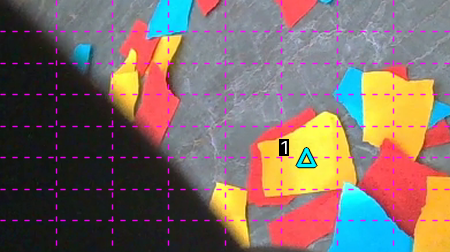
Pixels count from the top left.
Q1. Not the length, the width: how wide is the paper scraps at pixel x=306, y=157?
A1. I'd estimate 1.7 inches.

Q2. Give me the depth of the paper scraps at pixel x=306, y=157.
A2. 11.6 inches or so.

